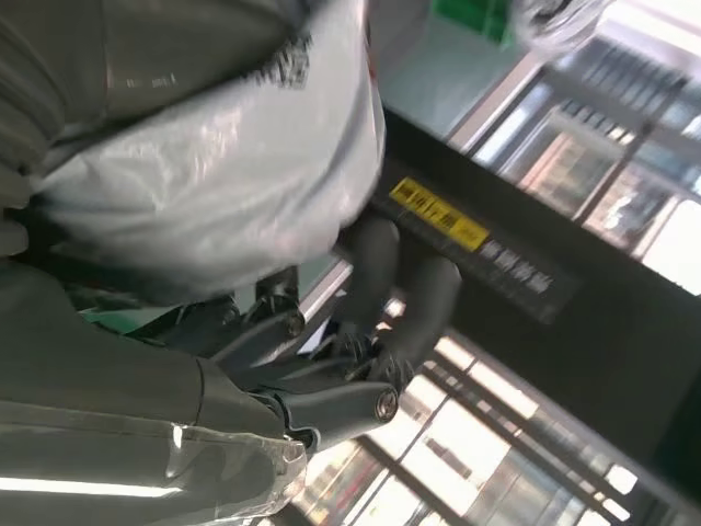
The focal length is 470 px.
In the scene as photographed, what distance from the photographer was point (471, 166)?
1.433 ft

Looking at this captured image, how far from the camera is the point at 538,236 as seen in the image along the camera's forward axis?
0.407 meters

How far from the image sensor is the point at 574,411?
35.6 cm

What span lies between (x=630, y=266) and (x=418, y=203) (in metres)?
0.185

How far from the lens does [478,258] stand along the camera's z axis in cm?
40.4

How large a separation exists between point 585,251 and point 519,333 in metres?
0.094

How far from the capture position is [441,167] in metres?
0.438

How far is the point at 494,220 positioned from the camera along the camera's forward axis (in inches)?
16.35

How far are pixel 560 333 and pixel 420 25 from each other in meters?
0.394

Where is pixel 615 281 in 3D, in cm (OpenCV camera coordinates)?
(21.9, 1.5, 38.7)

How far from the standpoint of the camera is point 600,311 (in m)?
0.379

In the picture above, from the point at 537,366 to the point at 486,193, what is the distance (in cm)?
15.7

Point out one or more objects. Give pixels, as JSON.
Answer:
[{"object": "package", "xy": [219, 164]}]

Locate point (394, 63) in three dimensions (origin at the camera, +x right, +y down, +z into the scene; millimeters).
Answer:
(53, -236, 557)

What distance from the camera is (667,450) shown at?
33.8 centimetres
